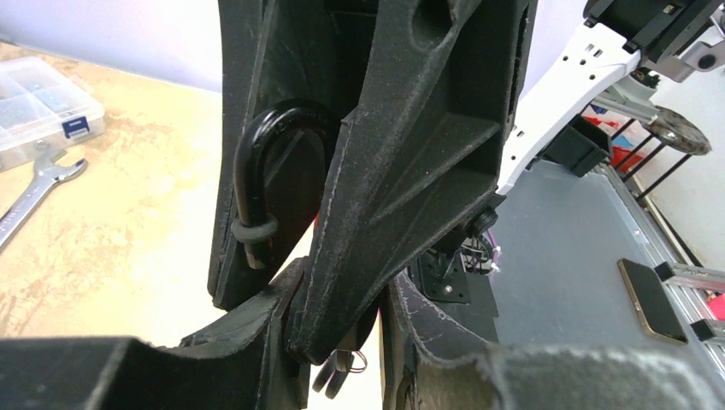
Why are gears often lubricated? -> Lubrication reduces friction and wear between the gear teeth.
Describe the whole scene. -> Black gripper parts fill the middle and bottom of the view, over a light tan tabletop with a metal wrench and a clear compartment box on the left. On the right, a white and black robot arm part reaches over a grey surface where a dark-screened phone lies. A round stool with dark legs stands in the background near a pale wall.
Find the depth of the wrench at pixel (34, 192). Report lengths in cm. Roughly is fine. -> 41 cm.
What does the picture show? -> A close-up of black gripper parts above a workbench, with a wrench and a clear plastic box on the left and a phone on a grey surface to the right.
